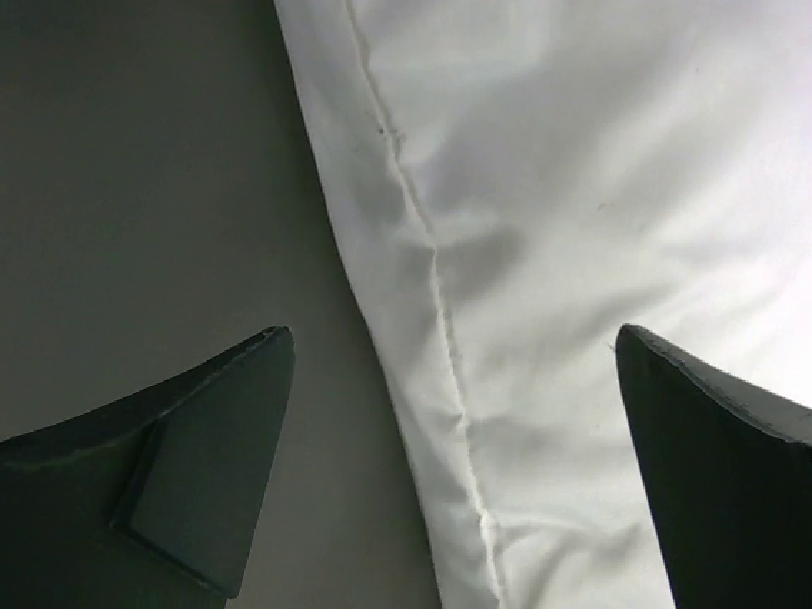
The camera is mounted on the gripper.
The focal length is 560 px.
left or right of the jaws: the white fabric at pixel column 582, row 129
Right.
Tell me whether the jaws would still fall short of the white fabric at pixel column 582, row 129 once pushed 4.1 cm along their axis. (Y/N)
Y.
